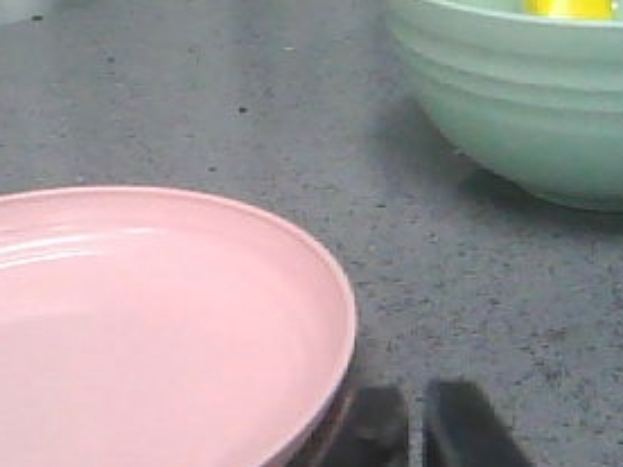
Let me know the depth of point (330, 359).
331 mm.
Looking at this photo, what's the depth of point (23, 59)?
638 mm.
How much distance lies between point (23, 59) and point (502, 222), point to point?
323 mm.
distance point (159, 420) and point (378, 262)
114 mm.
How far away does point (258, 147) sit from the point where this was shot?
517 mm.
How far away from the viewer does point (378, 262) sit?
418 mm.
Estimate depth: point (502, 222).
439 mm.
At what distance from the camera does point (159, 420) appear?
339 mm.
